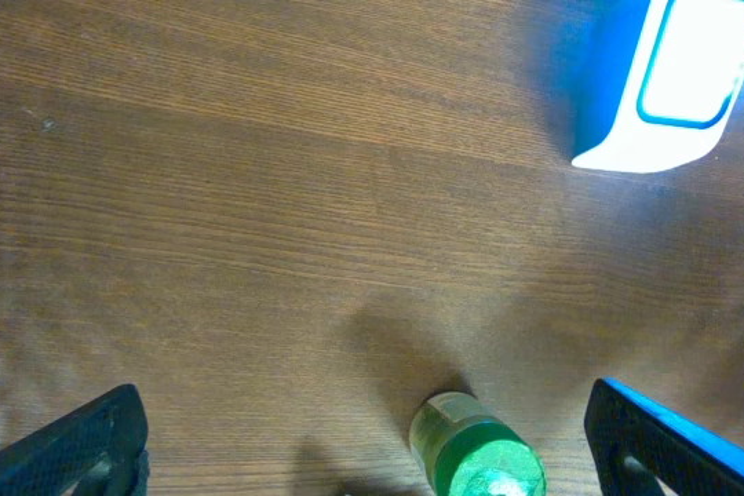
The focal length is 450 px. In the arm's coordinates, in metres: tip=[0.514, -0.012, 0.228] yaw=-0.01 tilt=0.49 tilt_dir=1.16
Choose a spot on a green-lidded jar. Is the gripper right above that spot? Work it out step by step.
Green-lidded jar: pixel (476, 460)
Where the gripper would land: (302, 290)
Offset right in the picture ≈ 0.101 m
Offset up in the picture ≈ -0.096 m
Picture right, in the arm's axes = (cos(yaw), sin(yaw)) = (cos(-0.01), sin(-0.01)) = (1.000, -0.010)
Picture up, in the arm's axes = (-sin(yaw), cos(yaw)) = (0.010, 1.000)
Move = offset right × picture right + offset up × picture up = 0.101 × (1.000, -0.010) + (-0.096) × (0.010, 1.000) = (0.100, -0.097) m
New position = tip + move = (0.514, -0.012) + (0.100, -0.097) = (0.614, -0.109) m
Length of the move = √(0.100² + (-0.097)²) = 0.139 m
Lined up (within 0.02 m)? 0.139 ≥ 0.02, so no
